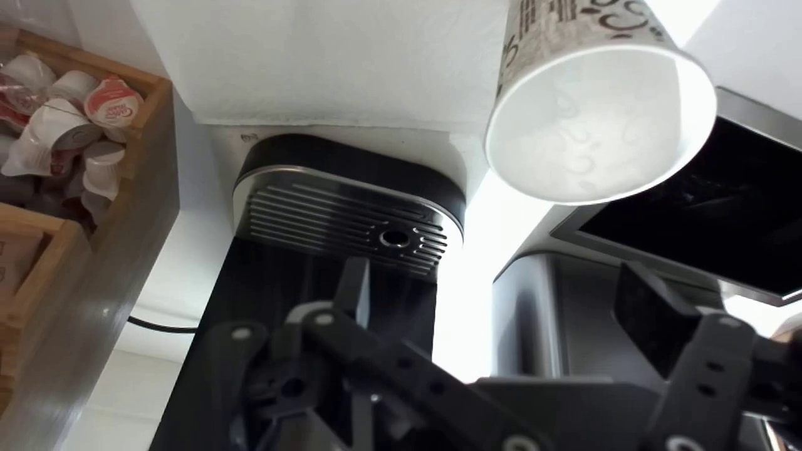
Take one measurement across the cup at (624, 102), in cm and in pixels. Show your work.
True size ≈ 8.0 cm
Edge pixels: (495, 102), (717, 102)
Apparent size = 717 - 495 = 222 px
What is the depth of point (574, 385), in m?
0.095
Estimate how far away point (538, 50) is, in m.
0.175
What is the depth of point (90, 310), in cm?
30.8
